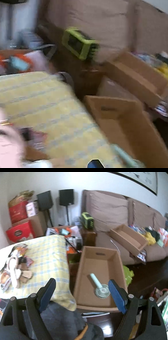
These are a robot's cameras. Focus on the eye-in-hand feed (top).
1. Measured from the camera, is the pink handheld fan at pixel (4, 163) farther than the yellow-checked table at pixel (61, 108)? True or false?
False.
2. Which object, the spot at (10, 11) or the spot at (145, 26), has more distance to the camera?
spot at (145, 26)
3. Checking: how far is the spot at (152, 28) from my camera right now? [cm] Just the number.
145.4
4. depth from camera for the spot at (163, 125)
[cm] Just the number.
156.0
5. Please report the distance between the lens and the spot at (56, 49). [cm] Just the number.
84.2
